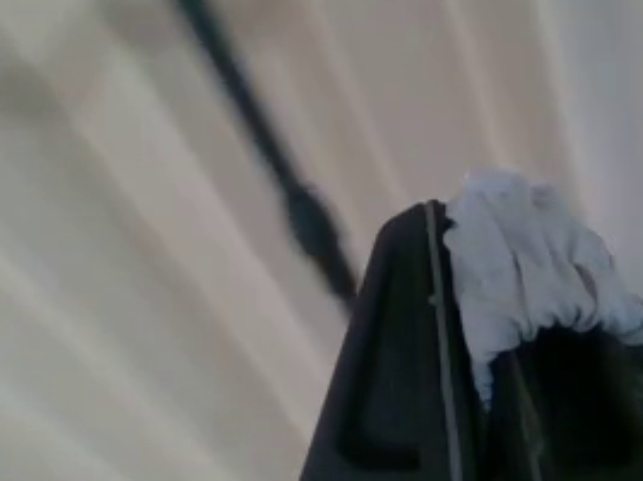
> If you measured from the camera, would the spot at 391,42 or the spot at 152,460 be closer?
spot at 391,42
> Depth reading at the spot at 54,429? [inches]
40.8
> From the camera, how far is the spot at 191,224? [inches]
31.4
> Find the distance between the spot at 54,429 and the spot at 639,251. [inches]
29.8
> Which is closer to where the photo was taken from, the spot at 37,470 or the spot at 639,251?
spot at 639,251
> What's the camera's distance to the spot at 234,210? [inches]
30.9
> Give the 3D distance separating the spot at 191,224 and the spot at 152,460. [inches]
17.4
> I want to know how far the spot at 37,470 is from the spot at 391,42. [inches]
31.2
